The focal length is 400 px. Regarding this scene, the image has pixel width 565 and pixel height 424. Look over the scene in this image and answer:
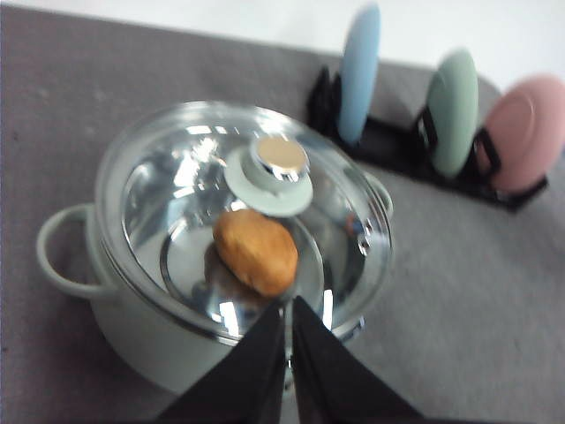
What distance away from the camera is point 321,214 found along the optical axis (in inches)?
16.70

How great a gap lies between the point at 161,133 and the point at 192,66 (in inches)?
14.37

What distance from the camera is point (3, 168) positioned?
428mm

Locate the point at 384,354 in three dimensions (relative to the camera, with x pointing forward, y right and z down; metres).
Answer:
(0.446, 0.100, 0.159)

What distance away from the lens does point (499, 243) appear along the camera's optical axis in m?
0.651

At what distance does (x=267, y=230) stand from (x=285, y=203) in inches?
2.72

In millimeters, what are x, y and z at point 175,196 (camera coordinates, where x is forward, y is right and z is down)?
(388, -115, -14)

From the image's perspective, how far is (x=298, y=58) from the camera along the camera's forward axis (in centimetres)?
81.3

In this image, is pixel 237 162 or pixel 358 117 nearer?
pixel 237 162

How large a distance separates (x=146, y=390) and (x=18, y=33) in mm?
536

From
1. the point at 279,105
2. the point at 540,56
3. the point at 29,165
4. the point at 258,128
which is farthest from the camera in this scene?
the point at 540,56

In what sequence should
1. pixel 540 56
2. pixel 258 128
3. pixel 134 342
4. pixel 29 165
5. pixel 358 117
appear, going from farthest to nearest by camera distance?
1. pixel 540 56
2. pixel 358 117
3. pixel 29 165
4. pixel 258 128
5. pixel 134 342

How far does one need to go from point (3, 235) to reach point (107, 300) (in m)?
0.192

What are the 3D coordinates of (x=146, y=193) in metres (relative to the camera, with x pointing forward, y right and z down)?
(0.349, -0.128, -0.016)

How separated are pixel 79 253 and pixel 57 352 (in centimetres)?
10.0

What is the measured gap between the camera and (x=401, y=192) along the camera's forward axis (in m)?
0.648

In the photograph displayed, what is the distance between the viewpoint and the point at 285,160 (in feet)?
0.936

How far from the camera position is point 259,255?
1.130 ft

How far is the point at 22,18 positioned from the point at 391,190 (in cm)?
61.5

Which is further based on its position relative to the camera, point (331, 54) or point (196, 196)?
point (331, 54)

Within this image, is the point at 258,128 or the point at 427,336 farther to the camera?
the point at 427,336

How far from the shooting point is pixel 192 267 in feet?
1.260

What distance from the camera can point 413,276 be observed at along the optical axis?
53.8cm
